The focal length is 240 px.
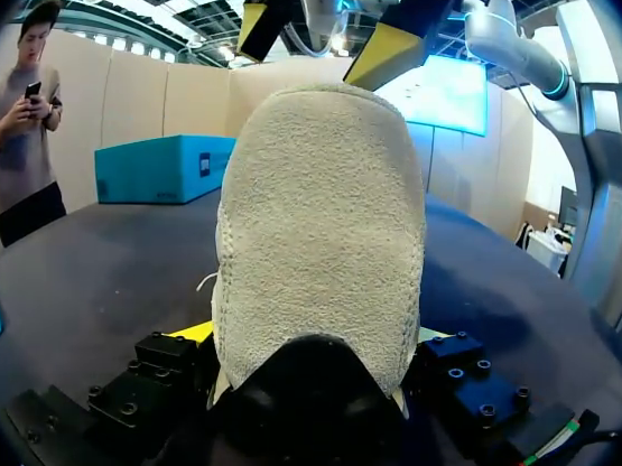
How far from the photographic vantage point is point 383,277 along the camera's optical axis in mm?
71

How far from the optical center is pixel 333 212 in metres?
0.072

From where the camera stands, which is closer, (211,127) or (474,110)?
(474,110)

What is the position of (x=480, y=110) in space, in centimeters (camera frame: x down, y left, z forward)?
(-100.0, -138.0, 137.2)

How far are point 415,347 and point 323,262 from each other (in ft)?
0.165

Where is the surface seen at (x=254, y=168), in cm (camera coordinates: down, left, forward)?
(-2.1, 1.8, 7.3)

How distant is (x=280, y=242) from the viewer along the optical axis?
0.072 metres

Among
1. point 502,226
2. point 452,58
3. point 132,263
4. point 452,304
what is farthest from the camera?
point 502,226

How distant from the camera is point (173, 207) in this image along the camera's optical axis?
0.408m

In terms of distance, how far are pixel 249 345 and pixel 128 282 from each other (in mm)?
179

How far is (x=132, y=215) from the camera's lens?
352 millimetres

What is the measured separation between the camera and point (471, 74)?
4.239 feet

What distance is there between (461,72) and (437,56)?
236mm

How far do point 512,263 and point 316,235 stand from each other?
340 mm

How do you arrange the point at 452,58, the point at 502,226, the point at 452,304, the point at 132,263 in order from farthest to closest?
the point at 502,226 → the point at 452,58 → the point at 132,263 → the point at 452,304

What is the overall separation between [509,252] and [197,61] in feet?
19.655

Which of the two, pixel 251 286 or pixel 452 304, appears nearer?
pixel 251 286

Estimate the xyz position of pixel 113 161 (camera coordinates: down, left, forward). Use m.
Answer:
(-0.166, 0.459, 0.391)

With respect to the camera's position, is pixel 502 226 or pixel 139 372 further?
pixel 502 226

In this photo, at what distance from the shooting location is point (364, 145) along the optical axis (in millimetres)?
73

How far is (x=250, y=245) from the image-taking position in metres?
0.072

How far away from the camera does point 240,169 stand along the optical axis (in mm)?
74
